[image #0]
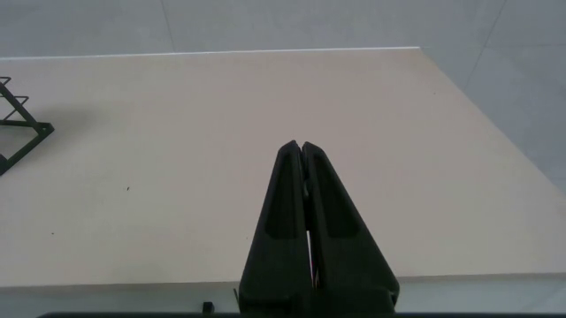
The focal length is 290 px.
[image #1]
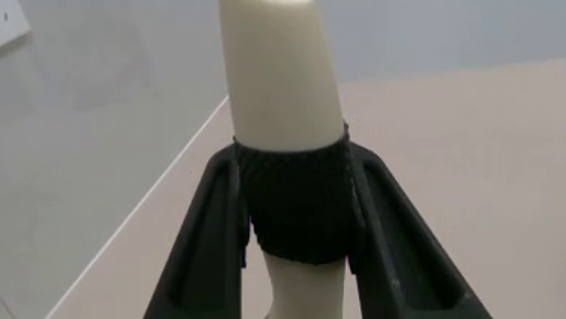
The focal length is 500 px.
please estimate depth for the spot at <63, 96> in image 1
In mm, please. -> About 664 millimeters.
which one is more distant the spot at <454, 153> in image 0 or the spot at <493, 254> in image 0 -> The spot at <454, 153> in image 0.
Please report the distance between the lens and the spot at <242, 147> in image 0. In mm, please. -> About 466 millimeters.
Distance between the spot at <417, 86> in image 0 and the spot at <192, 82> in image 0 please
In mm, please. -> About 471 millimeters.
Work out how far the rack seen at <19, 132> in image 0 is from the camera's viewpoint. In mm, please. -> About 481 millimeters.
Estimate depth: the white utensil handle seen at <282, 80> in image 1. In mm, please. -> About 90 millimeters.
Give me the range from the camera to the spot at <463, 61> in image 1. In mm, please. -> About 2080 millimeters.
